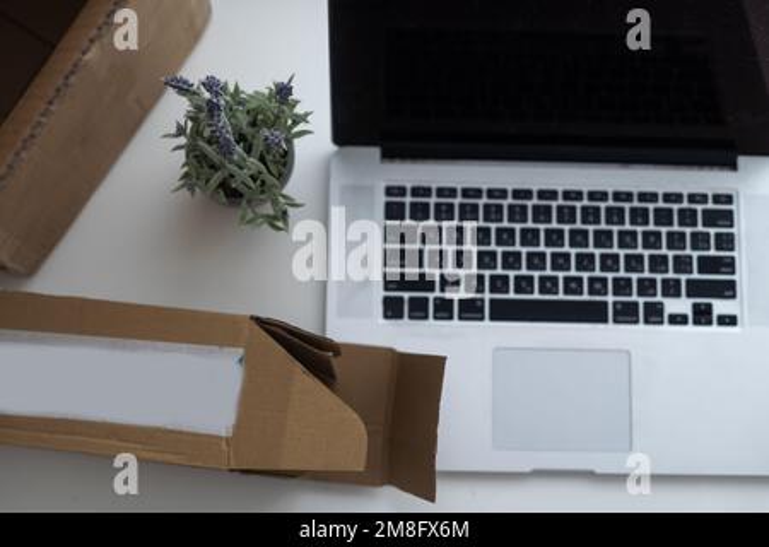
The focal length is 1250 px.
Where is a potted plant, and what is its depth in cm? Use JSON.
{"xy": [240, 146], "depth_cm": 91.1}
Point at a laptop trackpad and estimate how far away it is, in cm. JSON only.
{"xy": [561, 400], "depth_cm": 96.4}
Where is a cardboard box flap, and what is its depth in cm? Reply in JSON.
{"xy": [393, 416], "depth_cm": 96.1}
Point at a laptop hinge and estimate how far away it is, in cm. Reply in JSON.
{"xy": [573, 154], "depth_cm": 97.1}
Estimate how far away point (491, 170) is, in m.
0.974
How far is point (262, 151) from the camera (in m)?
0.915
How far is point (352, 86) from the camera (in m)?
0.876
